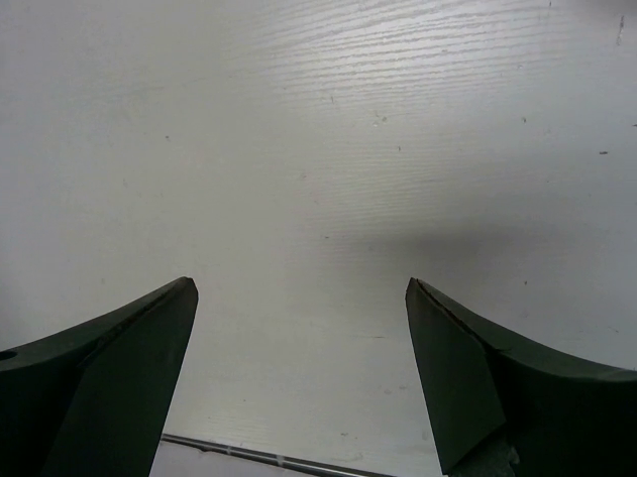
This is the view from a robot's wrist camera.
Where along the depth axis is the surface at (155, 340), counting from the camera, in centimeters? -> 11.3 centimeters.
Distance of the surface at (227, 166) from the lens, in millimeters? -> 333 millimeters.
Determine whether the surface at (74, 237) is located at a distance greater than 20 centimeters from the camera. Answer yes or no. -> Yes.
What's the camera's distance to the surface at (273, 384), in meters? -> 0.394 meters.
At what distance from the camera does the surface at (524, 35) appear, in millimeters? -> 241 millimeters.
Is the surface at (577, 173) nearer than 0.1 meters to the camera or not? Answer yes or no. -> No.
